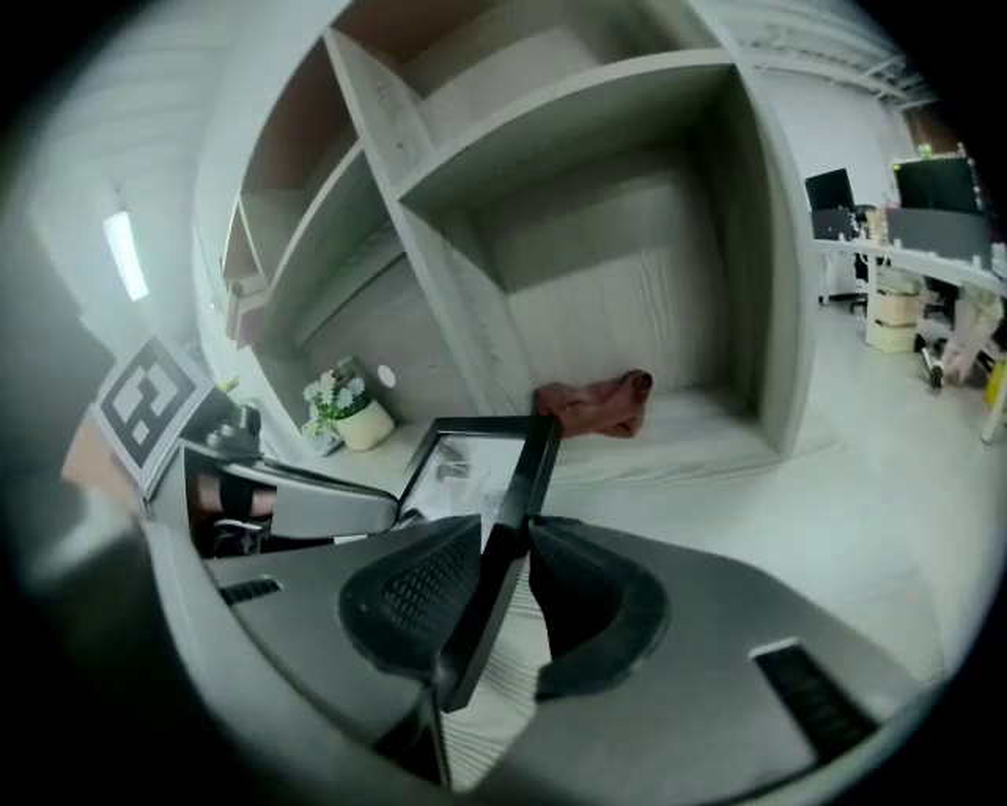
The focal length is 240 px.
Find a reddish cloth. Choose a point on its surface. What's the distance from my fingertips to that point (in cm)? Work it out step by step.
Where the fingertips would meet: pixel (488, 509), depth ≈ 10.7 cm
Reddish cloth: pixel (609, 406), depth ≈ 24.1 cm
Forward = object depth − fingertip depth = 24.1 − 10.7 = 13.4 cm
Right of the fingertips ≈ 12.2 cm
Down from the fingertips ≈ -4.4 cm
Total distance = √(forward² + right² + down²) = √(13.4² + 12.2² + (-4.4)²) = 18.6 cm
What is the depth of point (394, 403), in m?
0.497
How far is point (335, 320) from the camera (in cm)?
43.4
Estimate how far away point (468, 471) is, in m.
0.139
